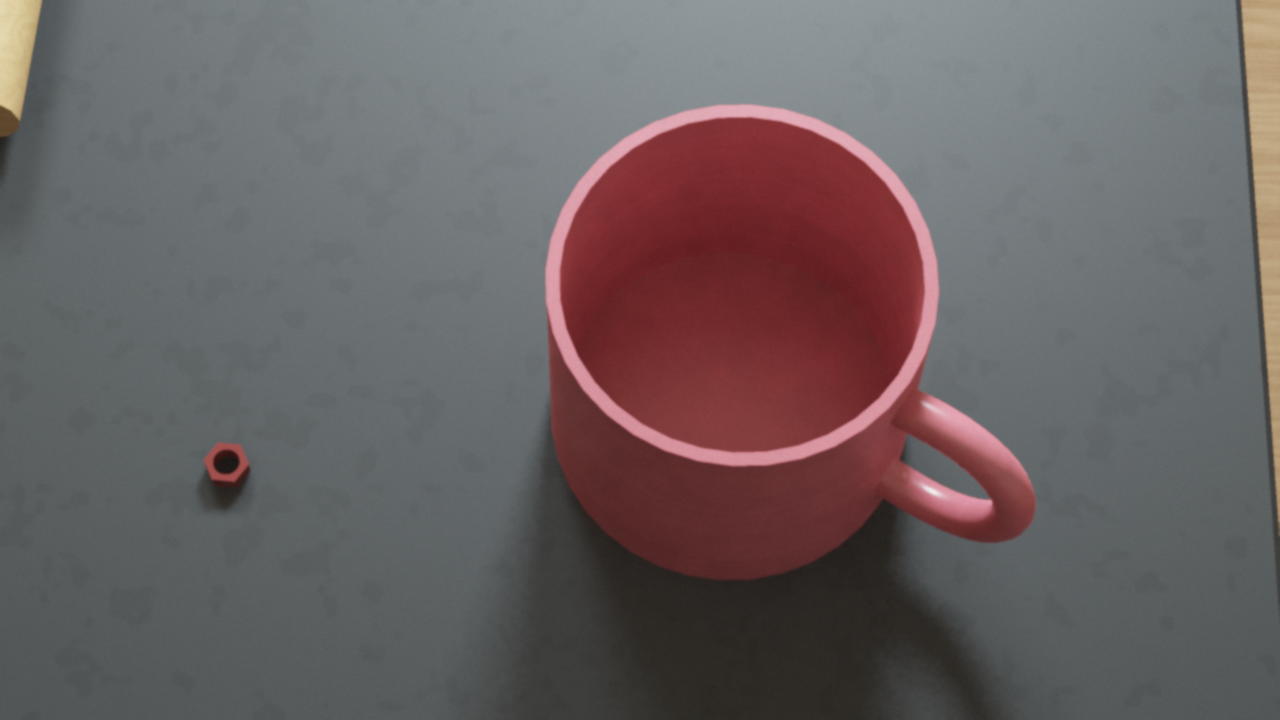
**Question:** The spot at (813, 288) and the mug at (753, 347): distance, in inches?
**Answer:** 0.9 inches.

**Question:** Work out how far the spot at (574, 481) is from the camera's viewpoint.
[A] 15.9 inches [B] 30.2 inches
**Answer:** [B]

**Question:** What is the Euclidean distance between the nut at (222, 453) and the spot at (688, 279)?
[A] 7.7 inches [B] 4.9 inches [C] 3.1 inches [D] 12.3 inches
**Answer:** [B]

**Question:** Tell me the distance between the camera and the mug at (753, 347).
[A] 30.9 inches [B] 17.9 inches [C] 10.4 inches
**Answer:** [A]

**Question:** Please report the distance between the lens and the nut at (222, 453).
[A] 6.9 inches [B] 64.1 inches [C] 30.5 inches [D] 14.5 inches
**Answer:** [C]

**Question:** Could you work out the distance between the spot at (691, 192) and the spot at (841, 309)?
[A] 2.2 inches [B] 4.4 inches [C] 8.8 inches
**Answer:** [A]

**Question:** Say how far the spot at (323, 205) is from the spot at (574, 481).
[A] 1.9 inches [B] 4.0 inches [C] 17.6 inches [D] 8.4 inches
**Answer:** [B]

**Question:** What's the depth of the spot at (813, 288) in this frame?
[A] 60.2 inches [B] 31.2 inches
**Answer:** [B]

